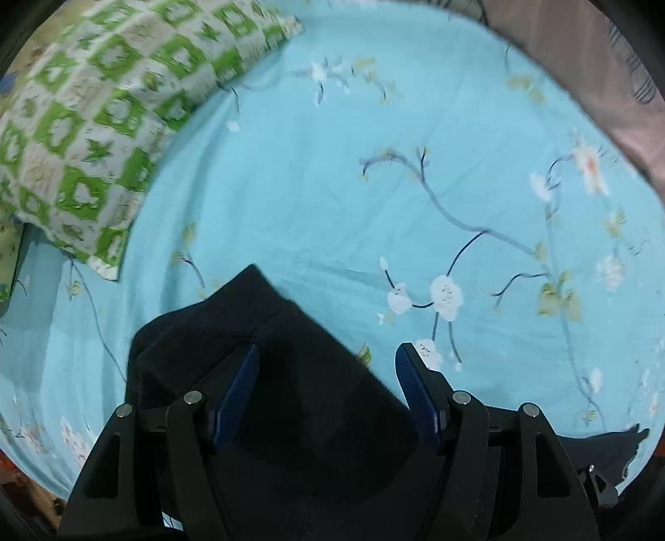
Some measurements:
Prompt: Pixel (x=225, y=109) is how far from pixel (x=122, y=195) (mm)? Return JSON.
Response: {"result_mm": 122}

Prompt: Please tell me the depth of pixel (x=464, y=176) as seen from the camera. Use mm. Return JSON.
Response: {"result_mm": 181}

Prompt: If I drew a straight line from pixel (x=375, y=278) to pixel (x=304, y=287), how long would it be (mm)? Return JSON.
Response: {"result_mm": 48}

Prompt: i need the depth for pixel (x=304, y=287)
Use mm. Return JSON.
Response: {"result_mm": 171}

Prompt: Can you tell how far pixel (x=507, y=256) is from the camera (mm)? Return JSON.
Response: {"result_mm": 174}

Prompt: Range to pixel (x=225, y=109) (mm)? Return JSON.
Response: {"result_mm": 188}

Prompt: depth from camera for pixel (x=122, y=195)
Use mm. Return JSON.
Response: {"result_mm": 157}

